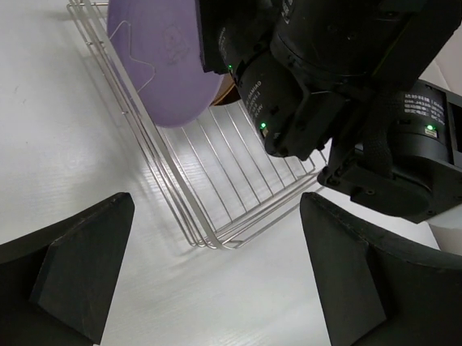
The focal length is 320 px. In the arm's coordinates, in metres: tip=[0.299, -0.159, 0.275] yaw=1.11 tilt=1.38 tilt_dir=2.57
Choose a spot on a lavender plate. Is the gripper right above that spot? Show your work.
Lavender plate: pixel (152, 29)
Going straight down, the gripper lands at: (107, 269)
Gap right in the image ≈ -0.011 m, ignoring height (the point only appears right of the landing spot because of the viewpoint)
Gap up in the image ≈ 0.251 m
Image right, in the arm's axes = (cos(yaw), sin(yaw)) = (cos(1.11), sin(1.11)) = (0.445, 0.896)
Image up, in the arm's axes = (-sin(yaw), cos(yaw)) = (-0.896, 0.445)
Move = gap right * image right + gap up * image up = -0.011 * (0.445, 0.896) + 0.251 * (-0.896, 0.445) = (-0.230, 0.102) m
Target = tip + move = (0.299, -0.159) + (-0.230, 0.102) = (0.069, -0.057) m
Length of the move = sqrt((-0.230)^2 + 0.102^2) = 0.252 m
Lined up (within 0.02 m)? 0.252 >= 0.02, so no
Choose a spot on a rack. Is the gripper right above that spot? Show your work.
Rack: pixel (226, 191)
Going straight down, the gripper lands at: (107, 269)
Gap right in the image ≈ 0.153 m
Gap up in the image ≈ 0.121 m
Image right, in the arm's axes = (cos(yaw), sin(yaw)) = (cos(1.11), sin(1.11)) = (0.445, 0.896)
Image up, in the arm's axes = (-sin(yaw), cos(yaw)) = (-0.896, 0.445)
Move = gap right * image right + gap up * image up = 0.153 * (0.445, 0.896) + 0.121 * (-0.896, 0.445) = (-0.040, 0.191) m
Target = tip + move = (0.299, -0.159) + (-0.040, 0.191) = (0.259, 0.032) m
Length of the move = sqrt((-0.040)^2 + 0.191^2) = 0.195 m
Lined up (within 0.02 m)? 0.195 >= 0.02, so no
